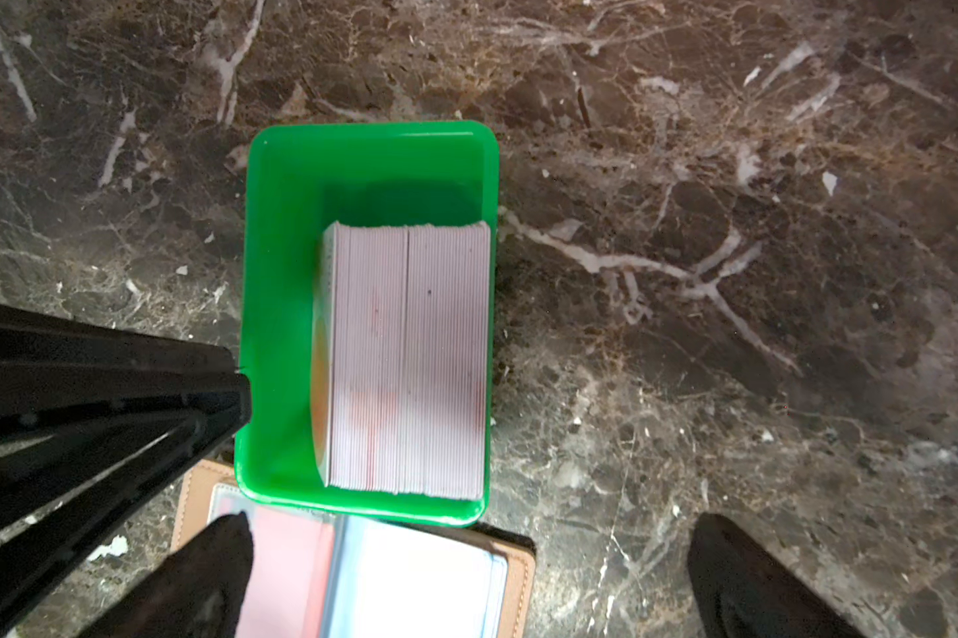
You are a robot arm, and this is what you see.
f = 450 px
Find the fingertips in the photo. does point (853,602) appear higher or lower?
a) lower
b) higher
a
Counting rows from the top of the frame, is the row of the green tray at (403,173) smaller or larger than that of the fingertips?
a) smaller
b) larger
a
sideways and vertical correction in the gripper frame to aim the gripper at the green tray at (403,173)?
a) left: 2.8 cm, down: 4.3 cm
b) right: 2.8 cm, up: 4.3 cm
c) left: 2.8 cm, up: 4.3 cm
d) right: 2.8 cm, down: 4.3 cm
c
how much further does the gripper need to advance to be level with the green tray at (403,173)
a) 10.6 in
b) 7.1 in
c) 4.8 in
c
